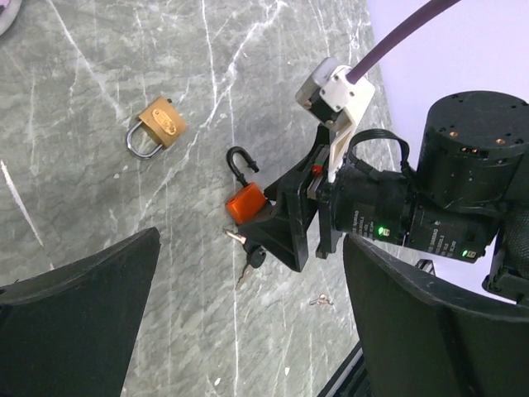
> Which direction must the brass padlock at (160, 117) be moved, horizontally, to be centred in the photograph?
right
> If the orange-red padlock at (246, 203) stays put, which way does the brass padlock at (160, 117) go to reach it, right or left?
right
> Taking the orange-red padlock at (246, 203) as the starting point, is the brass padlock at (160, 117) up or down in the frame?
up
